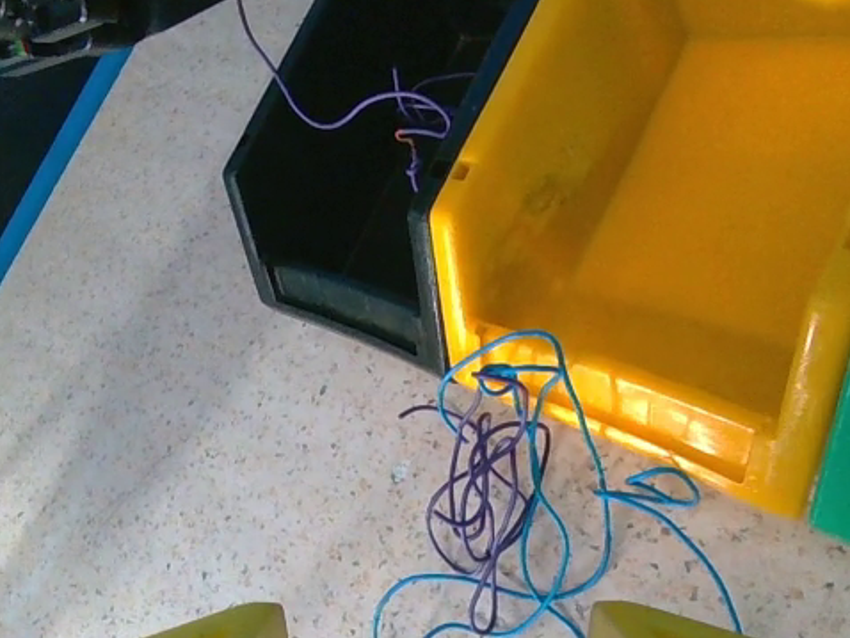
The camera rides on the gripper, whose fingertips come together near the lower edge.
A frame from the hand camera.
How far should you strafe to line up with the yellow bin seen at <690, 178>?
right: 9.6 centimeters

Is the yellow bin seen at <690, 178> still farther away than 9 centimeters along the line the tool tip is pointing?
yep

How much do I need to move up or down, in my own frame, to center the gripper on the yellow bin seen at <690, 178>?
up: 2.5 centimeters

